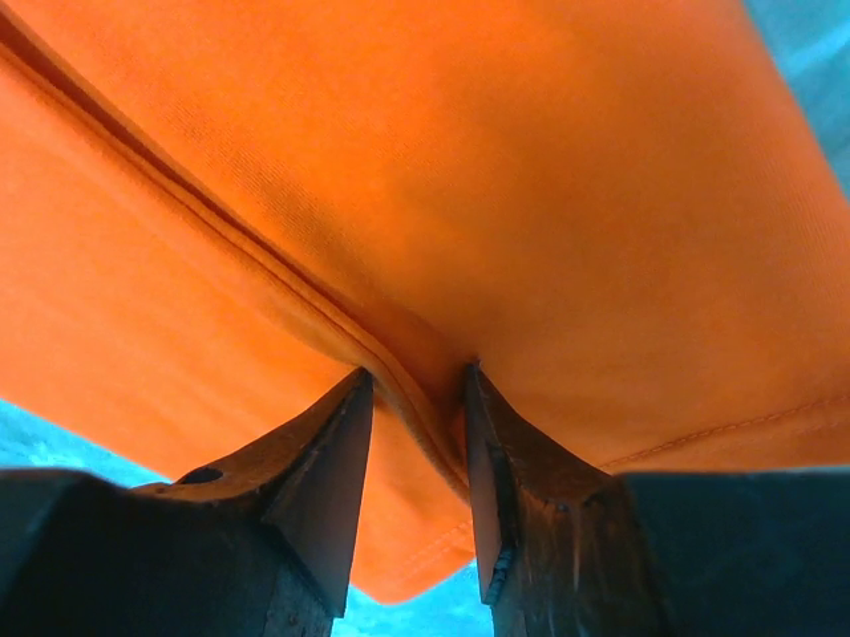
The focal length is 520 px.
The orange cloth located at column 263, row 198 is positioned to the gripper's left.
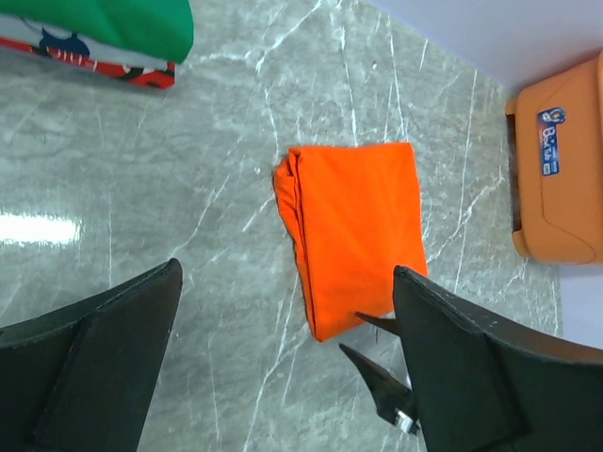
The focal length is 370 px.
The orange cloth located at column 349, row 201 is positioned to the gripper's right.
